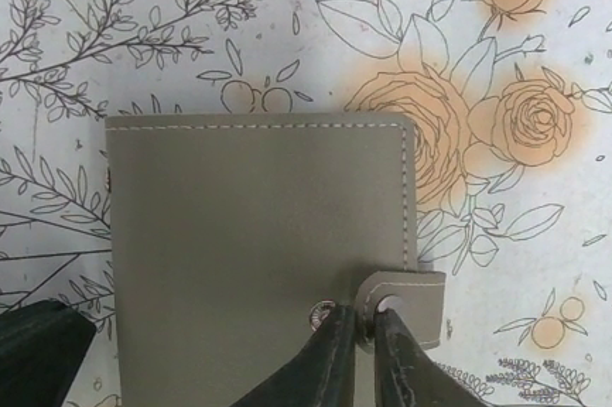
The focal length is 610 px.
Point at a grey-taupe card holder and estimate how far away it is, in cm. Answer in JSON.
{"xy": [263, 199], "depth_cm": 15.5}
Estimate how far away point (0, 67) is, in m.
0.151
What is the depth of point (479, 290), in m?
0.189
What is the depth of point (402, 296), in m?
0.163
